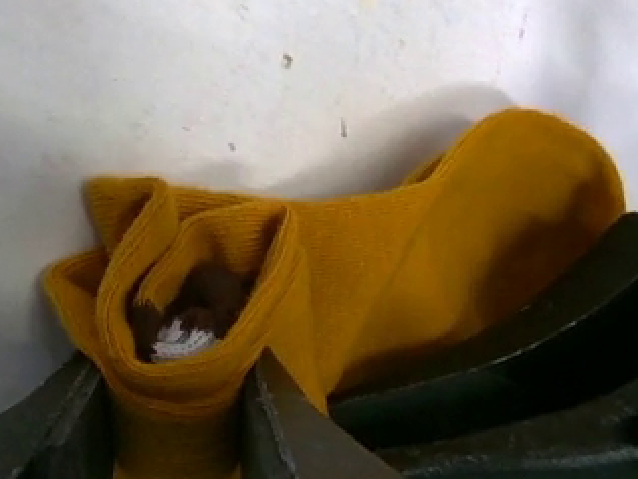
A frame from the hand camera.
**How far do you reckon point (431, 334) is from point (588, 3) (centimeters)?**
about 13.0 cm

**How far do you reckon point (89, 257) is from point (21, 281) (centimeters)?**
about 1.4 cm

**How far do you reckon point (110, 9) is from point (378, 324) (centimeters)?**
about 9.8 cm

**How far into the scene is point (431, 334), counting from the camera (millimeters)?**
about 205 mm

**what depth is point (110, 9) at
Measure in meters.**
about 0.136 m

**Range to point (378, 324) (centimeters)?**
about 19.3 cm

